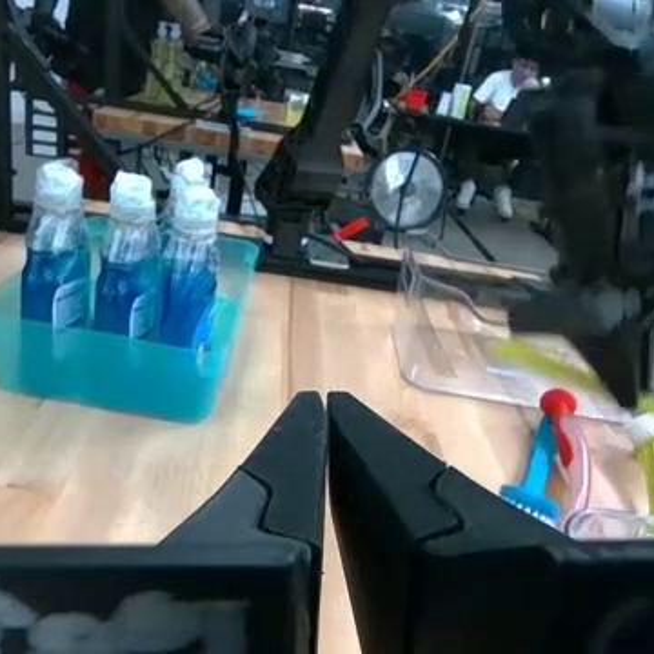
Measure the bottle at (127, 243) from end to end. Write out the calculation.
Physical size ≈ 11.1 cm
Opposite edges: (127, 173), (127, 335)
Size in pixels = 335 − 173 = 162 px
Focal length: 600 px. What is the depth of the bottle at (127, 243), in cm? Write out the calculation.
Distance from the camera = focal length × physical size ÷ size in pixels = 600 × 11.1 ÷ 162 = 41.1 cm
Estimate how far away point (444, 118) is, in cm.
390.6
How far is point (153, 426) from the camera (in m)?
0.44
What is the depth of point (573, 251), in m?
0.36
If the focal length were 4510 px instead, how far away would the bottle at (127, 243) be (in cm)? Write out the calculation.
Distance from the camera = focal length × physical size ÷ size in pixels = 4510 × 11.1 ÷ 162 = 309.0 cm
